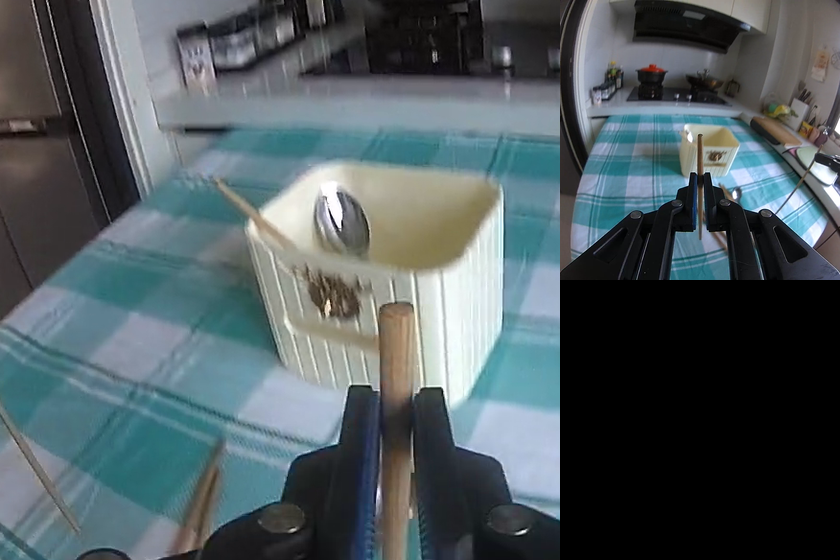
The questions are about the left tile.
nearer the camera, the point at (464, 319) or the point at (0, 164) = the point at (464, 319)
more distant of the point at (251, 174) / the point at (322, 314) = the point at (251, 174)
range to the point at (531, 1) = 1096 millimetres
